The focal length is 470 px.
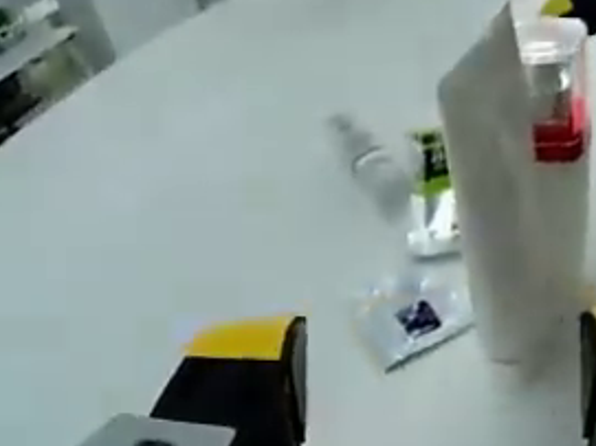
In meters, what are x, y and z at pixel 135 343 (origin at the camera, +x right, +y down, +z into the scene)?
(-0.129, 0.097, 0.340)

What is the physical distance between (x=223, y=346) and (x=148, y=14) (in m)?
2.847

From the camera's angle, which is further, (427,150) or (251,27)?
(251,27)

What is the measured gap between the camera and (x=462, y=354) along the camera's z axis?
0.803 feet

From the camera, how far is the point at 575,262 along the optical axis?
0.651 feet

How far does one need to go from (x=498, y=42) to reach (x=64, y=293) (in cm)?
43.3

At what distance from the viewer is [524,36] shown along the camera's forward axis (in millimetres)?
153

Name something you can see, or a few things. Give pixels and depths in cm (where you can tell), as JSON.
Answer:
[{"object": "red band", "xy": [559, 143]}, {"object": "small clear bottle", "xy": [366, 157]}, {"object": "green sachet", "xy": [434, 168], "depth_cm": 36.1}, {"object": "tall white tube", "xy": [506, 205], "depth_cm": 13.4}, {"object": "white table", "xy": [119, 236], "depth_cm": 45.3}]

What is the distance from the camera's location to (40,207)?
0.569 meters

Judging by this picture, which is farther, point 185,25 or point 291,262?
point 185,25

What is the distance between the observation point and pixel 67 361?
347 millimetres

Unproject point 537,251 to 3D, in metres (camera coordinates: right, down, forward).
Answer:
(0.089, 0.014, 0.160)

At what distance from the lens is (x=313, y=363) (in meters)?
0.279

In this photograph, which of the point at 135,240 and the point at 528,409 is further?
the point at 135,240

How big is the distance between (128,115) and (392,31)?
1.418 ft

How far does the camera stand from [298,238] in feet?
1.194

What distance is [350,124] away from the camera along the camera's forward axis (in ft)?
1.326

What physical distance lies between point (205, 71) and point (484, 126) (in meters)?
0.688
